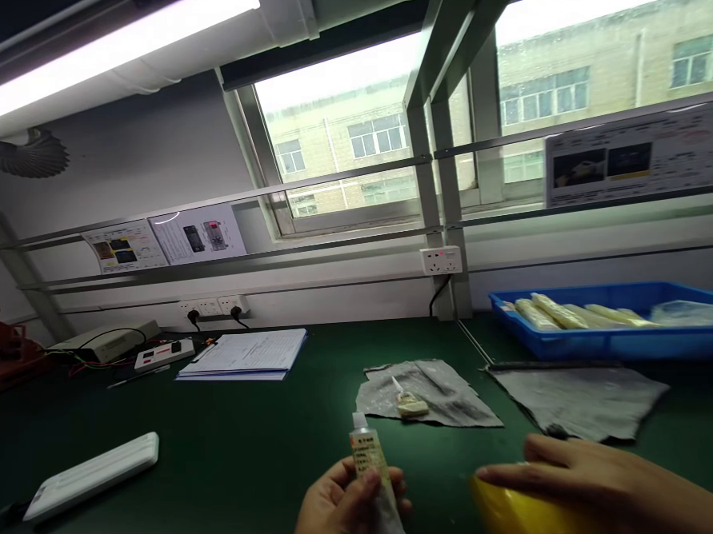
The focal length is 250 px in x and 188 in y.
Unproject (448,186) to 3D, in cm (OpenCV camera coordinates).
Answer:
(21.5, -25.6, 63.2)

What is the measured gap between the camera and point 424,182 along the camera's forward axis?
0.628 meters

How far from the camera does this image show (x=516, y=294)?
697 mm

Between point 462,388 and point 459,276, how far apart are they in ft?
1.150

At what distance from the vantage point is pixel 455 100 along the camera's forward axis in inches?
28.27

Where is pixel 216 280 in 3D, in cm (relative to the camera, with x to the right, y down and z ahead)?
(-49.9, 6.4, 83.2)

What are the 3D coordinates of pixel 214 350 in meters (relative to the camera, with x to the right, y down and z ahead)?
(-0.435, 0.338, 0.718)

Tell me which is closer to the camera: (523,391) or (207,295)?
(523,391)

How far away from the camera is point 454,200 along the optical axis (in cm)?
64.8

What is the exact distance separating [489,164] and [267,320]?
36.56 inches

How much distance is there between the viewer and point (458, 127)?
763 mm

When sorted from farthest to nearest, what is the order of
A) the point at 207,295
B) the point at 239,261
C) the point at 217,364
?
1. the point at 207,295
2. the point at 239,261
3. the point at 217,364

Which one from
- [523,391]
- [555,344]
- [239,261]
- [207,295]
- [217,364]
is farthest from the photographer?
[207,295]

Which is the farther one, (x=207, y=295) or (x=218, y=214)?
(x=207, y=295)

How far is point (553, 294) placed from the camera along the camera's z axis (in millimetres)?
694

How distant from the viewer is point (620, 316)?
600mm

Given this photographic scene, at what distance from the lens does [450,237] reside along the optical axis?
0.674 metres

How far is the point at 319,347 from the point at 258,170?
0.906m

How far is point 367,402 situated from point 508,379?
26.5 centimetres

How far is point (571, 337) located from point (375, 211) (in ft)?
2.063

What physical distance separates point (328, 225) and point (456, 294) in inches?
18.81

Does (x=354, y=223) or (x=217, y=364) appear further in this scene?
(x=354, y=223)

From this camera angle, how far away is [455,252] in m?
0.641
